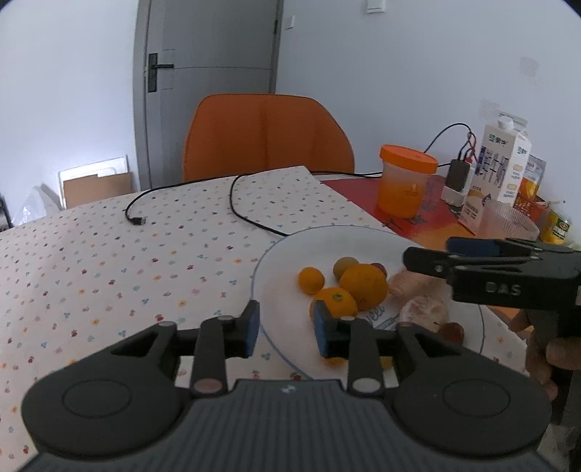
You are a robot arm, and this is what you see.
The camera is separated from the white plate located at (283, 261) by 24.8 cm.
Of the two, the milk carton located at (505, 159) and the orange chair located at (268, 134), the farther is the orange chair.
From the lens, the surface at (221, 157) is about 61.1 cm away.
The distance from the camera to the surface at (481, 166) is 37.1 cm.
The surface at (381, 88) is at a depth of 87.7 cm.
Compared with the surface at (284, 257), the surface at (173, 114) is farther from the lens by 107.5 cm.
